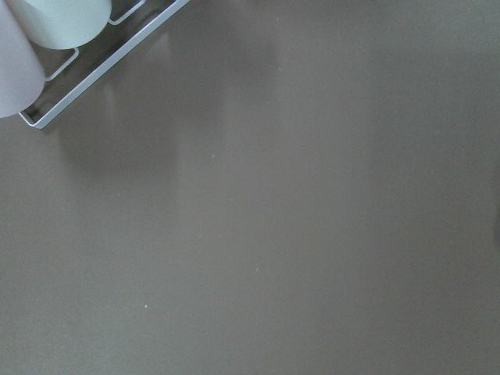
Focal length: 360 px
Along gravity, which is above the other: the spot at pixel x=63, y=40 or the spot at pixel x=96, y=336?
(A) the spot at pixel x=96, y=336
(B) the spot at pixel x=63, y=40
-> B
